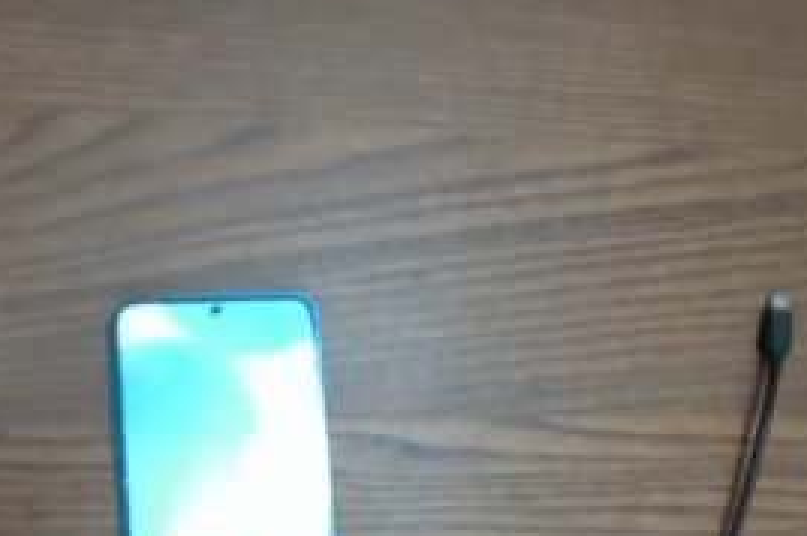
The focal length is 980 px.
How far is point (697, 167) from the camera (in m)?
0.439
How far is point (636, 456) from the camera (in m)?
0.416
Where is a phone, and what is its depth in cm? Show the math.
Pixel: (215, 356)
Opposite edges: (125, 520), (329, 504)
Apparent size = sqrt((329 - 125)**2 + (520 - 504)**2) = 205 px
Physical size ~ 7.4 cm
Distance = focal length * physical size / apparent size = 980 * 7.4 / 205 = 35.4 cm
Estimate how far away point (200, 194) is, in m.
0.380
